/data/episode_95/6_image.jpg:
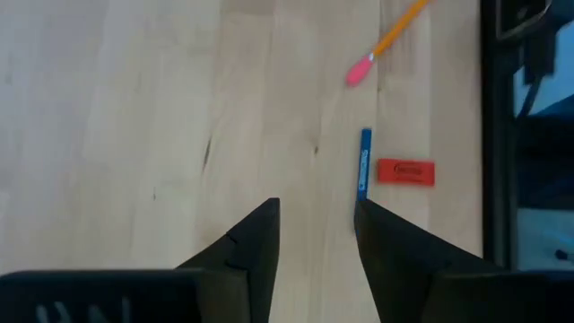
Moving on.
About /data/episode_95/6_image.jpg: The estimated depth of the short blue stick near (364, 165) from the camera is 0.237 m.
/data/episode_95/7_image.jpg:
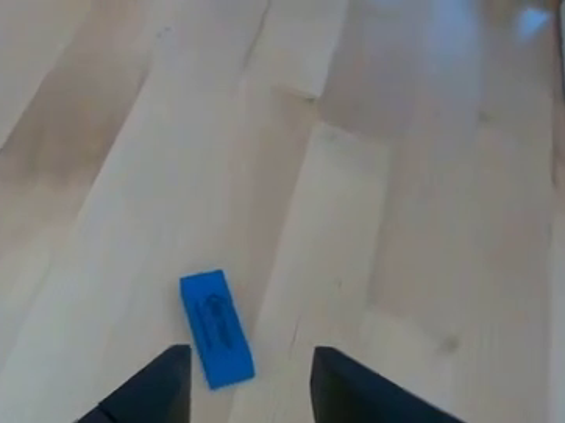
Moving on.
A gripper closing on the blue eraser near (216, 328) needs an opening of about 0.022 m.
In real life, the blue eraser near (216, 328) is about 0.050 m long.
